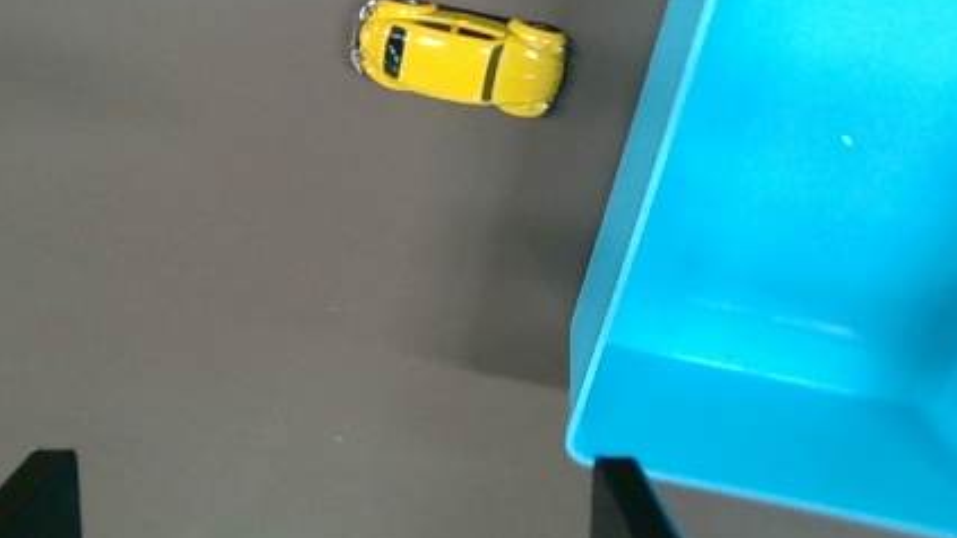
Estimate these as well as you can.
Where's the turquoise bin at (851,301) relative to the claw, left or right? Right.
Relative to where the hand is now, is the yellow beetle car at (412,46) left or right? Right.
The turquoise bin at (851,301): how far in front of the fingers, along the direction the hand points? Around 12.7 in.
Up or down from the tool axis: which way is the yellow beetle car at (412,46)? Up.
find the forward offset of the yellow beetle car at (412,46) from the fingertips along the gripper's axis Around 11.0 in.
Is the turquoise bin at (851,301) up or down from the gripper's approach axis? Down.
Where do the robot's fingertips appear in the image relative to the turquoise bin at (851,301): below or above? Below.
